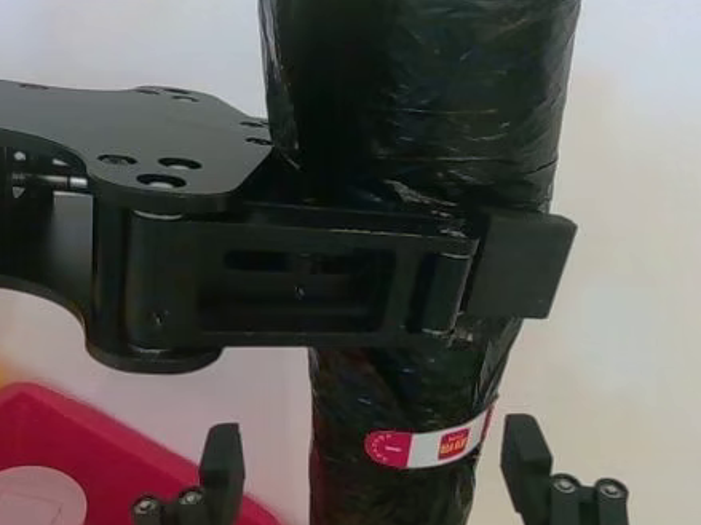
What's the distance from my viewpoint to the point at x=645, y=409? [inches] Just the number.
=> 10.5
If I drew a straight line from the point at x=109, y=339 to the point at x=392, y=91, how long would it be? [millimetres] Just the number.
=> 53
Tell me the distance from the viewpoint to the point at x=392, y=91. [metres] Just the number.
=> 0.094
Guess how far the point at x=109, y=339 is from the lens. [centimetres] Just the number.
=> 8.2
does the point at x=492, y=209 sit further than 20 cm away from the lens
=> Nope
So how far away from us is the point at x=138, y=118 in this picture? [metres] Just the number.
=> 0.106
